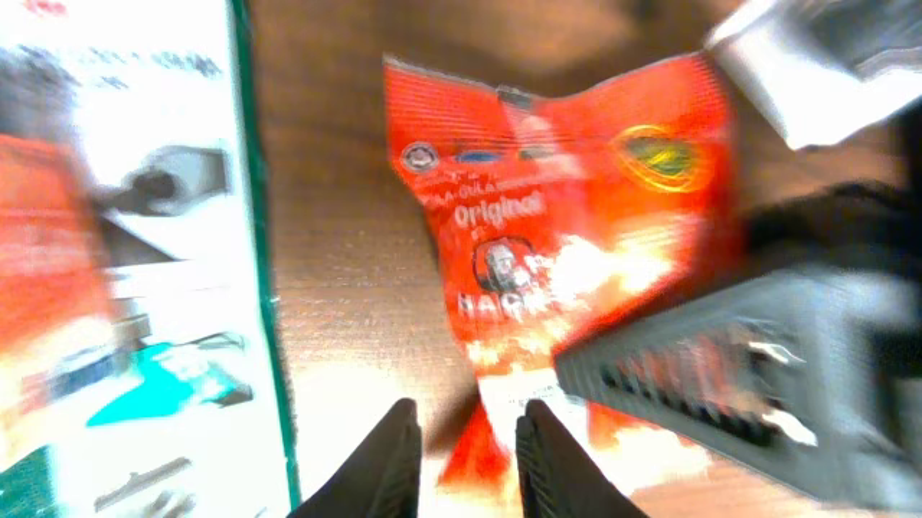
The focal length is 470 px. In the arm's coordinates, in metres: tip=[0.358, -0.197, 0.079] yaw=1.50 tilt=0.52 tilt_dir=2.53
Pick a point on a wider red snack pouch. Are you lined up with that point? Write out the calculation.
Wider red snack pouch: at (571, 186)
Spot straight below the gripper: (398, 347)
Error right in the image ≈ 0.048 m
Error up in the image ≈ 0.058 m
Image right, in the arm's axes = (cos(yaw), sin(yaw)) = (cos(1.50), sin(1.50)) = (0.071, 0.997)
Image up, in the arm's axes = (-sin(yaw), cos(yaw)) = (-0.997, 0.071)
Move = error right * image right + error up * image up = 0.048 * (0.071, 0.997) + 0.058 * (-0.997, 0.071) = (-0.054, 0.052) m
New position = tip + move = (0.358, -0.197) + (-0.054, 0.052) = (0.304, -0.145) m
Length of the move = sqrt((-0.054)^2 + 0.052^2) = 0.075 m
Lined up (within 0.02 m)? 0.075 >= 0.02, so no
